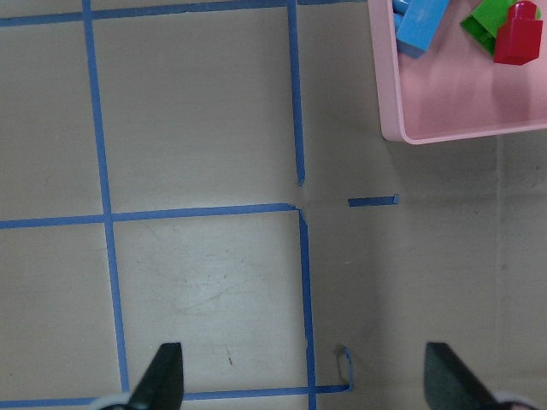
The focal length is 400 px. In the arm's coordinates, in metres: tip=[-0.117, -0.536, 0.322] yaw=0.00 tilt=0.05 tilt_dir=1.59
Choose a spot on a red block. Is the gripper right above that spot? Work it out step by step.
Red block: at (519, 36)
Where the gripper would land: (288, 237)
Offset right in the picture ≈ 0.235 m
Offset up in the picture ≈ 0.211 m
Picture right, in the arm's axes = (cos(yaw), sin(yaw)) = (cos(0.00), sin(0.00)) = (1.000, 0.000)
Picture up, in the arm's axes = (-sin(yaw), cos(yaw)) = (0.000, 1.000)
Move = offset right × picture right + offset up × picture up = 0.235 × (1.000, 0.000) + 0.211 × (0.000, 1.000) = (0.235, 0.211) m
Goal = tip + move = (-0.117, -0.536) + (0.235, 0.211) = (0.118, -0.325) m
Length of the move = √(0.235² + 0.211²) = 0.316 m
Lined up (within 0.02 m)? 0.316 ≥ 0.02, so no
